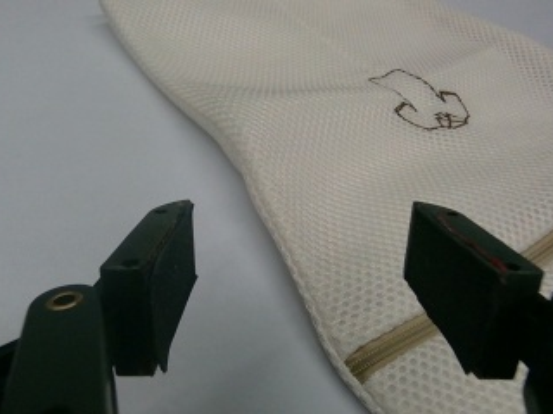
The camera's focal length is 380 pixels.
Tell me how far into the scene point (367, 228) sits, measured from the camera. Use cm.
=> ~18.3 cm
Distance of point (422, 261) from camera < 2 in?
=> No
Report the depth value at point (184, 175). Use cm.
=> ~18.7 cm
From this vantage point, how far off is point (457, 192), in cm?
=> ~20.7 cm
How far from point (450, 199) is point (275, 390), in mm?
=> ~136 mm
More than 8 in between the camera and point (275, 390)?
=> No
